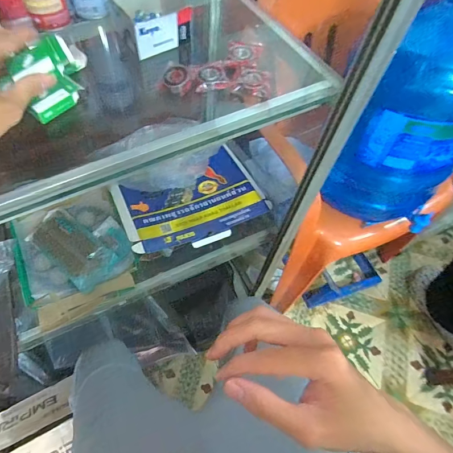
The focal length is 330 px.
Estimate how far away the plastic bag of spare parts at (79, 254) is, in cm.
69.7
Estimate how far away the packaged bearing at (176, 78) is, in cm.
40.1
